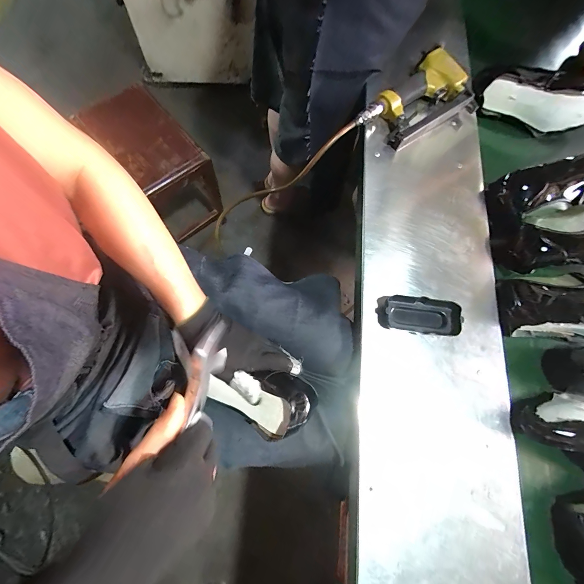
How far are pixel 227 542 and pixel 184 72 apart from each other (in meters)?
1.849

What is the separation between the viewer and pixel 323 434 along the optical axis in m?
0.412

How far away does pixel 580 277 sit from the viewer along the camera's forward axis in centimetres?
46.9

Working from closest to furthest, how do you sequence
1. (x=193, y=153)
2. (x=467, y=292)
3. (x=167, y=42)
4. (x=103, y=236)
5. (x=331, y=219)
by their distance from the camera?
(x=103, y=236)
(x=467, y=292)
(x=193, y=153)
(x=331, y=219)
(x=167, y=42)

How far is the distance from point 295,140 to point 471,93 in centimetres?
40.6

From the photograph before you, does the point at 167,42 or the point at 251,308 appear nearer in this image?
the point at 251,308

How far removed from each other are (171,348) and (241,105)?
1247 millimetres

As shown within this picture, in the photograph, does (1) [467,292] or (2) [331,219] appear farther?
(2) [331,219]

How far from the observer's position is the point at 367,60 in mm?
538

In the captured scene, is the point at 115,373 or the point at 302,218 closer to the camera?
the point at 115,373

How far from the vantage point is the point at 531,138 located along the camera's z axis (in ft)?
2.140

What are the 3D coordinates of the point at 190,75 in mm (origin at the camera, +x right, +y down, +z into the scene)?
(-461, -979, 1319)

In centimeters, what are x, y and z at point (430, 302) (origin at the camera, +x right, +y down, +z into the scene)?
(20.9, 1.5, 44.0)

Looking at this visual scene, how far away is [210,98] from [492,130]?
119.5 centimetres

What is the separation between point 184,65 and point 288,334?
1.437m

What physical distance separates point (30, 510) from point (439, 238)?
138.0 cm

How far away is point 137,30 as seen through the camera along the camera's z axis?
116.3 cm

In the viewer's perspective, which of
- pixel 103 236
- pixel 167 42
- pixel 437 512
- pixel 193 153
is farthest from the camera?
pixel 167 42

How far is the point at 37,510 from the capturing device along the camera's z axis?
3.008ft

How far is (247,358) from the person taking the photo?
0.383 metres

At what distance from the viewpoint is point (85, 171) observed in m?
0.313

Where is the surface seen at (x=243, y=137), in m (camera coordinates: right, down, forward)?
(-0.221, -0.708, 1.335)

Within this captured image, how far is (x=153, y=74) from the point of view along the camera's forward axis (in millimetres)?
1290
